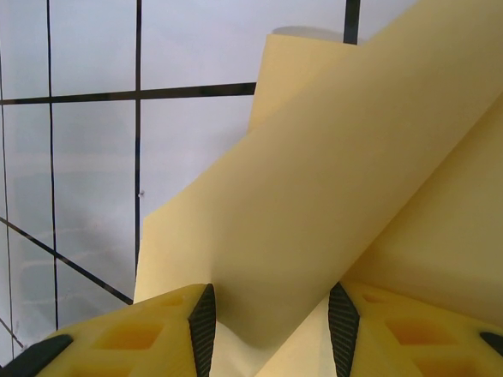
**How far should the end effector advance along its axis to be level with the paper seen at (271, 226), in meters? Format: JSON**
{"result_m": 0.008}

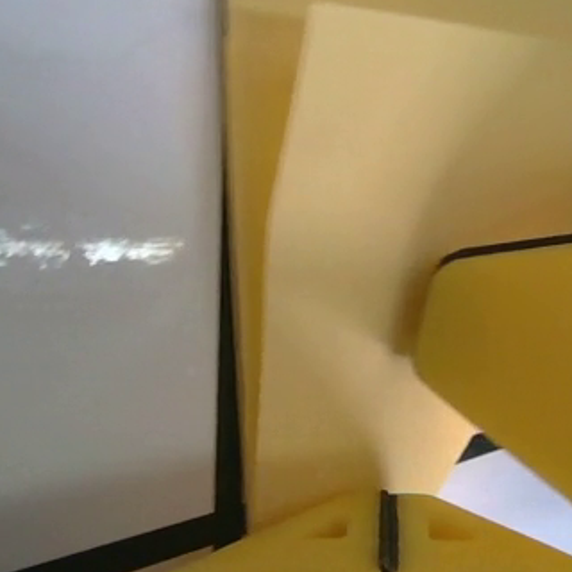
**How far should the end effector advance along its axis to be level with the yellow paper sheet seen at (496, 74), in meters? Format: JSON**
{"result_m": 0.036}

